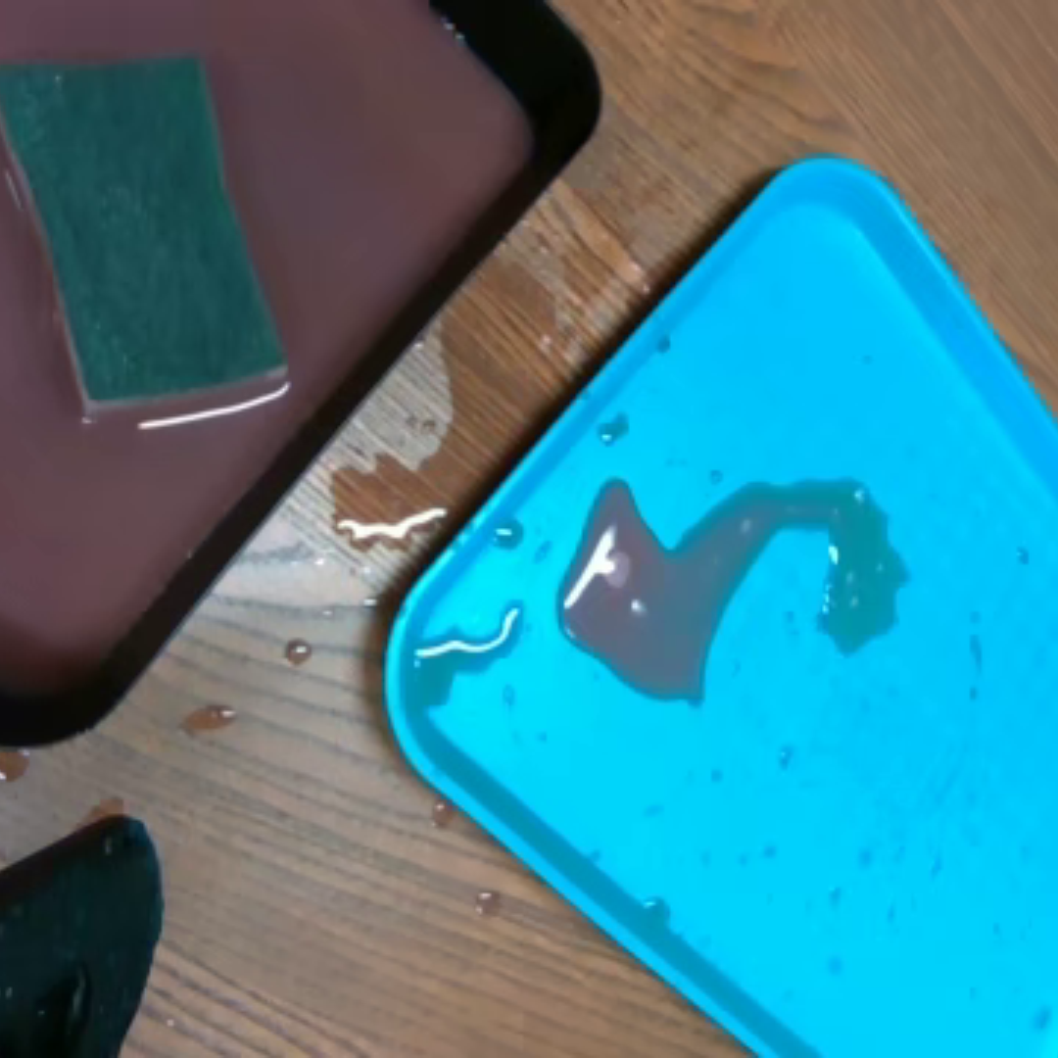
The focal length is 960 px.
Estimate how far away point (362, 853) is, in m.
0.31
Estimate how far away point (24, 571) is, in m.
0.27
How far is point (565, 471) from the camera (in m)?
0.35
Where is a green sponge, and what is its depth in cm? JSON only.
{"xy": [142, 230], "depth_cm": 25.7}
